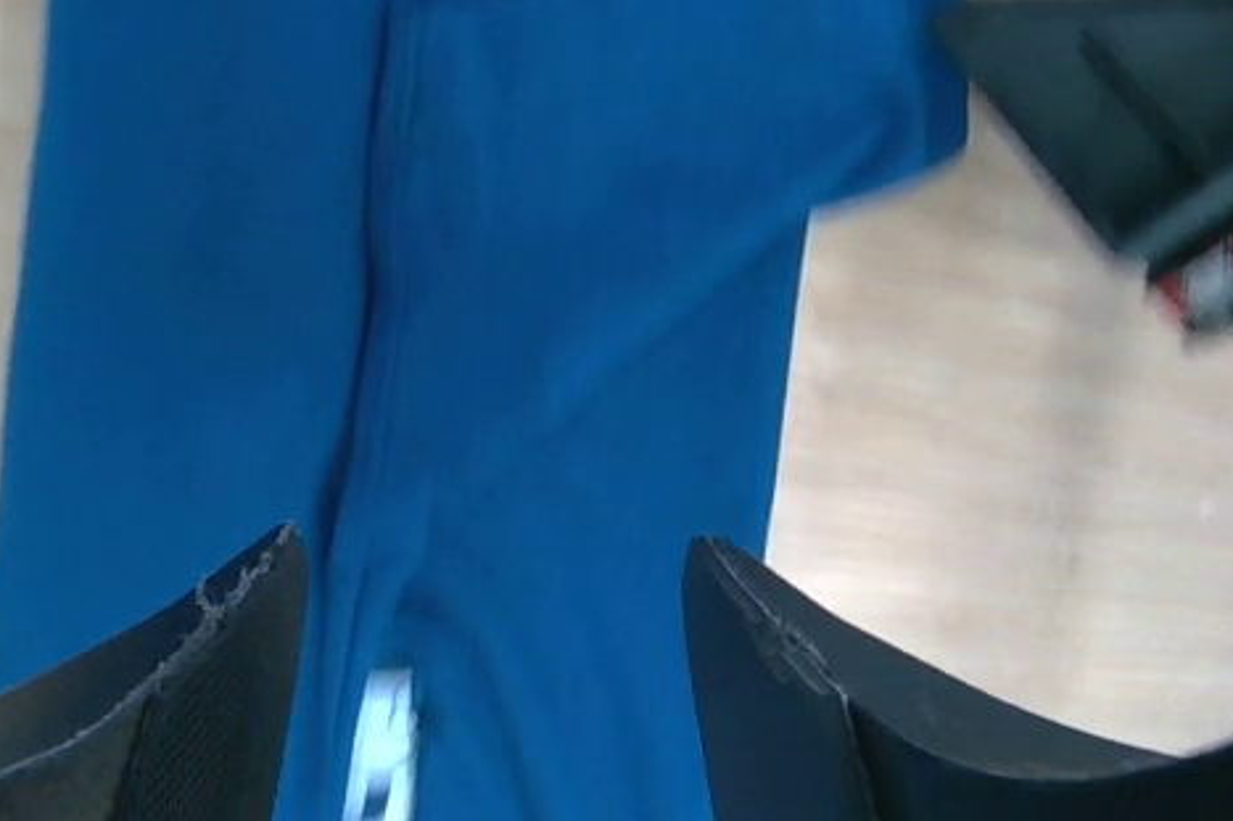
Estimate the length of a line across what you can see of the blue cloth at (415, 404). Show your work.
True size ≈ 18.2 cm
Opposite edges: (10, 362), (774, 443)
Size in pixels = √((774 − 10)² + (443 − 362)²) = 768 px
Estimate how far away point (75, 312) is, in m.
0.210
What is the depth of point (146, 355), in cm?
21.4
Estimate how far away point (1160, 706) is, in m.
0.344
